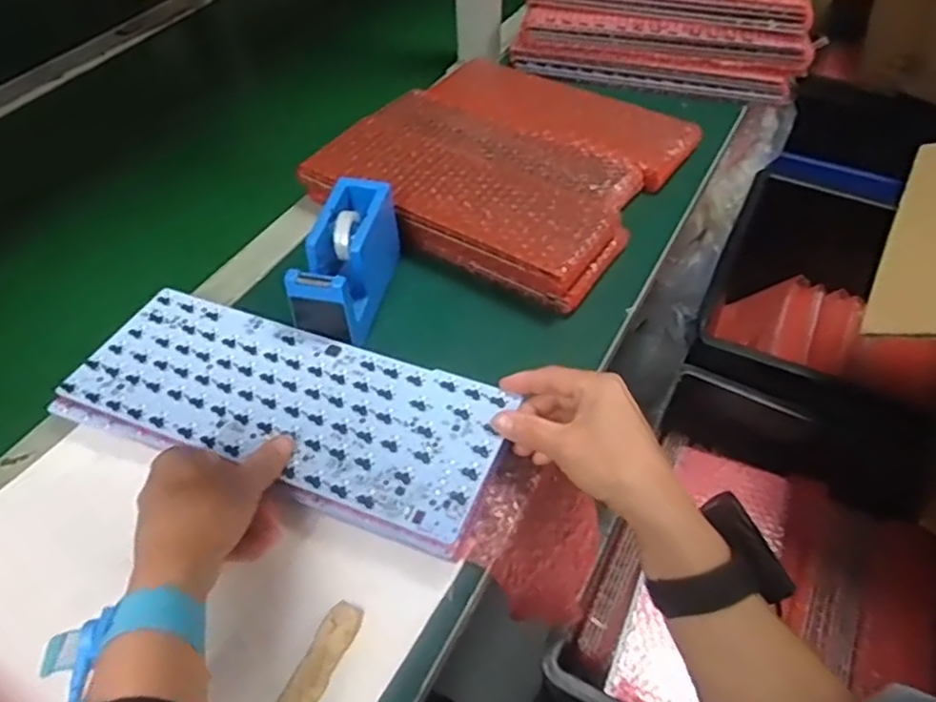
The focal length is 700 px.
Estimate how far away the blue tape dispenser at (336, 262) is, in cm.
55.7
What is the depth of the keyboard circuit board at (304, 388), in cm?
49.1
